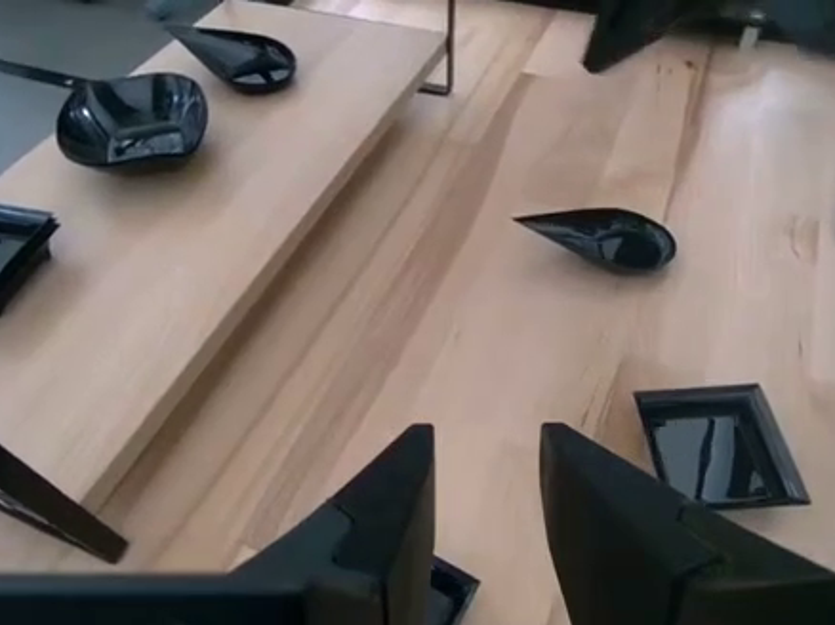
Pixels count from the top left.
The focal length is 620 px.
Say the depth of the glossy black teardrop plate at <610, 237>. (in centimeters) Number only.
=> 36
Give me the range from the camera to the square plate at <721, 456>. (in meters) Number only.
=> 0.29
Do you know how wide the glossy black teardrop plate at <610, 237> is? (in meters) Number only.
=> 0.03
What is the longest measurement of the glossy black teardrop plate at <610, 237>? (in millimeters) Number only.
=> 80
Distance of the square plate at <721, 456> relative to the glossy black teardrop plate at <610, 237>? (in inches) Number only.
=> 5
